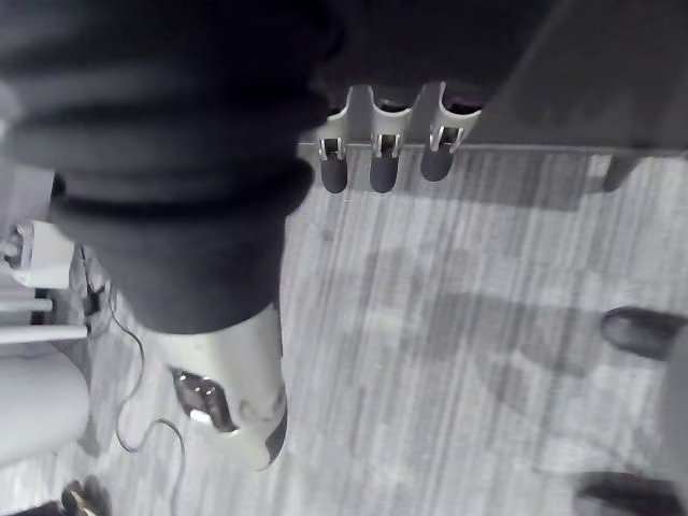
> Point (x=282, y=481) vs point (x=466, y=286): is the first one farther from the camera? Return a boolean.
True
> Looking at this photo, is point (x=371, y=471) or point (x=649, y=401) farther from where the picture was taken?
It would be point (x=371, y=471).
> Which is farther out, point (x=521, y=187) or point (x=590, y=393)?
The more distant is point (x=521, y=187).
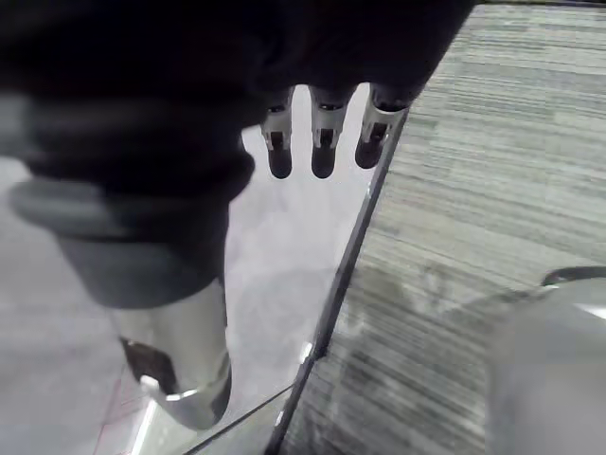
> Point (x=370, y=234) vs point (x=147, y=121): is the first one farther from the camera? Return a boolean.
True
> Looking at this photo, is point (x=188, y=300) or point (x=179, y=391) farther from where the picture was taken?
It would be point (x=179, y=391).
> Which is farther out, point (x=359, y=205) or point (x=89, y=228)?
The more distant is point (x=359, y=205).
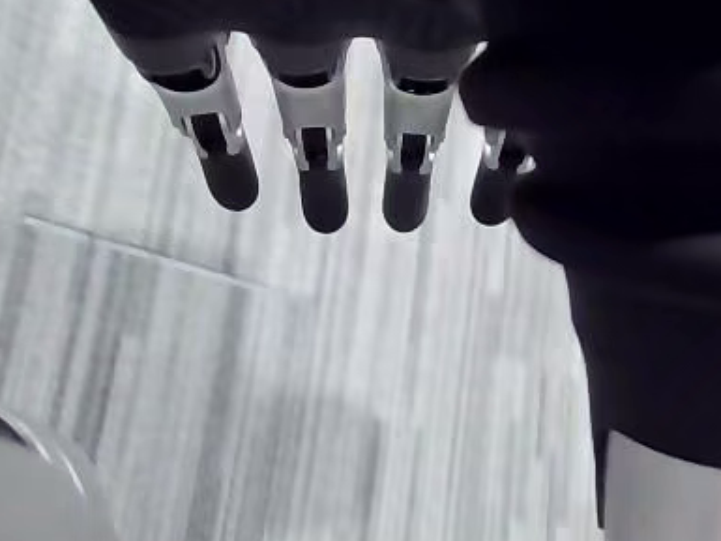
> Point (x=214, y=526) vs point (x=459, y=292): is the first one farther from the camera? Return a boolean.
False
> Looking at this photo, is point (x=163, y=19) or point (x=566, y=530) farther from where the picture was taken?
It would be point (x=566, y=530).
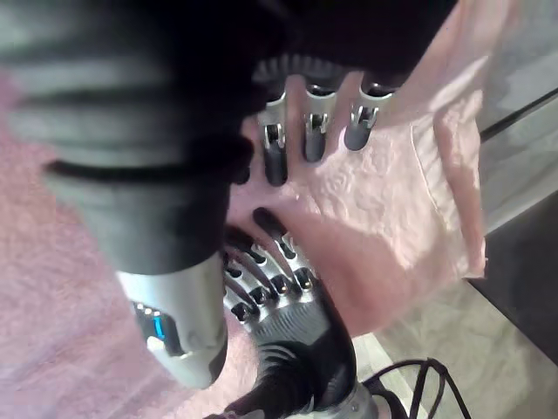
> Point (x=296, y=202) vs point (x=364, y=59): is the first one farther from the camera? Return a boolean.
True
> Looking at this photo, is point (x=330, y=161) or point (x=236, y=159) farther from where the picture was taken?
It would be point (x=330, y=161).
